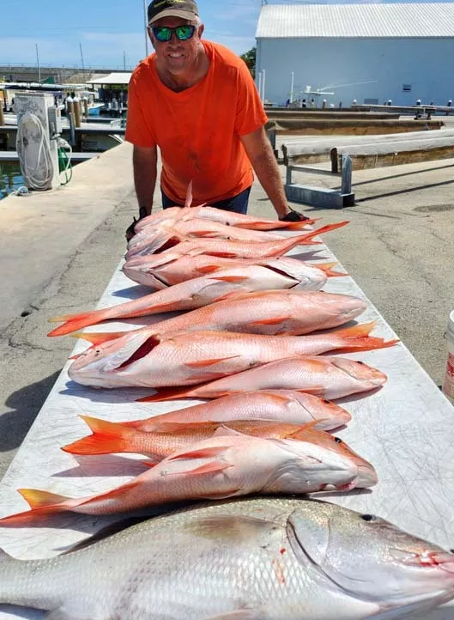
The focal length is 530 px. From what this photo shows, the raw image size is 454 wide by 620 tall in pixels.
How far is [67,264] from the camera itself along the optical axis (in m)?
6.75

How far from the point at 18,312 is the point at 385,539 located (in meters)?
4.90

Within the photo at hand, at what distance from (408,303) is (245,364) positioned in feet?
12.1

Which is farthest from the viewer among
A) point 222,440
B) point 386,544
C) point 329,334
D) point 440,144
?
point 440,144

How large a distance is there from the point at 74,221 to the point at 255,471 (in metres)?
8.23

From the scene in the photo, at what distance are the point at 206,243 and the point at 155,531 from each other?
1739 mm

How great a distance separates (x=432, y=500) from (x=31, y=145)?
11.3 metres

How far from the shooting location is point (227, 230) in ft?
9.95

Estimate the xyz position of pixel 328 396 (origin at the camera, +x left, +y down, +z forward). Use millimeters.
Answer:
(-351, 299, 1855)

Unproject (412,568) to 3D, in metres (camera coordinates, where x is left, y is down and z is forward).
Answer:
(-0.39, 0.55, 1.13)

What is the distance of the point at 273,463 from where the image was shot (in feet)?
4.51

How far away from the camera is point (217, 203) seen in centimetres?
382

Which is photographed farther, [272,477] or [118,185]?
[118,185]

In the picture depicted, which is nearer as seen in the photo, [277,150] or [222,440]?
[222,440]

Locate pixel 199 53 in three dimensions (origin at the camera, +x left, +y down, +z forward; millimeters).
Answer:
(170, -1584, 3269)

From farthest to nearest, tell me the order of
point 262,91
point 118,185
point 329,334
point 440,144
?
point 262,91
point 118,185
point 440,144
point 329,334

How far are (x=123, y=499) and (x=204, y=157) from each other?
8.92 ft

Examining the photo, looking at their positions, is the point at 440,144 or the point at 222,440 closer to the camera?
the point at 222,440

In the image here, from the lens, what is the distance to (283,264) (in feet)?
8.52

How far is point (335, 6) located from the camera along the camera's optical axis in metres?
44.8

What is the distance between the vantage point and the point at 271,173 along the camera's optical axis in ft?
12.1

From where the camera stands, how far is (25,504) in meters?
1.47

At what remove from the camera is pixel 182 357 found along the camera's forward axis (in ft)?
6.30
